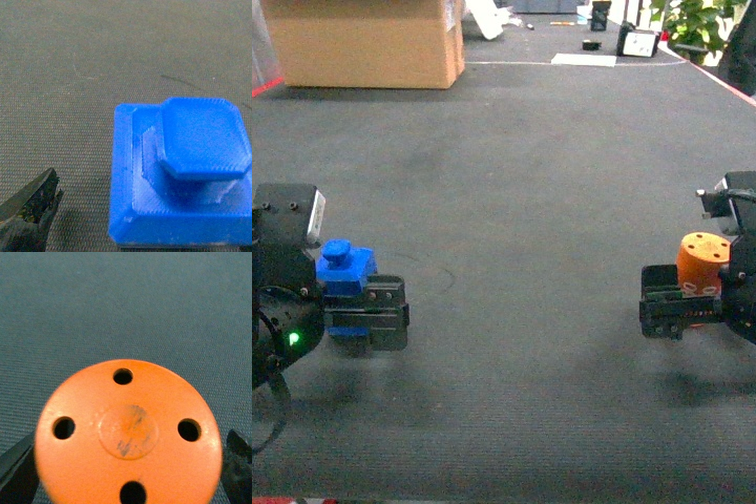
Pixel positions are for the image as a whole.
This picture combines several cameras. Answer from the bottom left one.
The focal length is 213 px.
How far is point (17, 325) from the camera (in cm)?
18.7
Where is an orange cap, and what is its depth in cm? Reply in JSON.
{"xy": [129, 432], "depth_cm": 6.4}
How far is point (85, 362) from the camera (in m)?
0.163
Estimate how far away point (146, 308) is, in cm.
20.4
